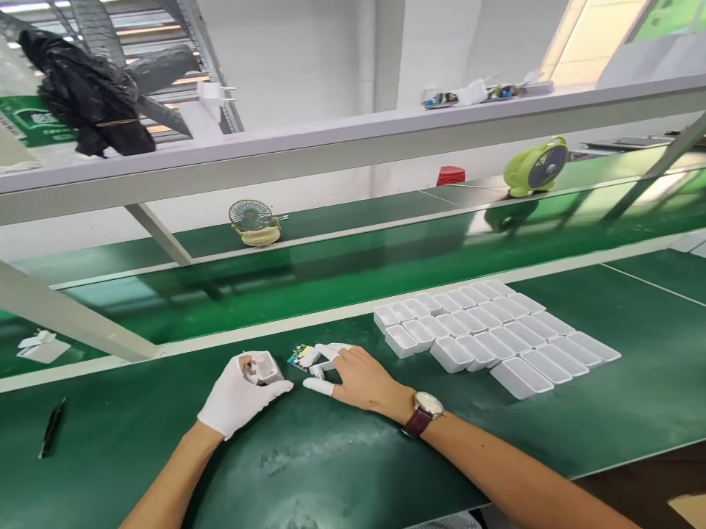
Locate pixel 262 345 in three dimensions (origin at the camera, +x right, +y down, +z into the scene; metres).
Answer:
(-0.198, 0.235, 0.472)

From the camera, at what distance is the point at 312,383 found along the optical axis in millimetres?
353

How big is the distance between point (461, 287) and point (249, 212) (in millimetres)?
724

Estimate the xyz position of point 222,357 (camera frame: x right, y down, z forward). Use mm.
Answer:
(-274, 261, 443)

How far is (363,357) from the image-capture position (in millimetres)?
394

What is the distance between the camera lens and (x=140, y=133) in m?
0.25

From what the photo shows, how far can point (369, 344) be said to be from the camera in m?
0.47

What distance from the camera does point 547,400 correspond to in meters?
0.40

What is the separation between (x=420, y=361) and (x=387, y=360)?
0.194ft

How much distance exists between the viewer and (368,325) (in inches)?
20.25

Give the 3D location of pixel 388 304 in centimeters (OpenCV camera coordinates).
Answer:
(7.1, 11.6, 51.0)

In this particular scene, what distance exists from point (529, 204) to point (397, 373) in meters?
1.29

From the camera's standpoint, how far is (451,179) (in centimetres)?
240.5

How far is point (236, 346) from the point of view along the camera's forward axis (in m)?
0.47

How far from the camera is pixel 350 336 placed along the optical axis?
490mm

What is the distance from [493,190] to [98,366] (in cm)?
183.8
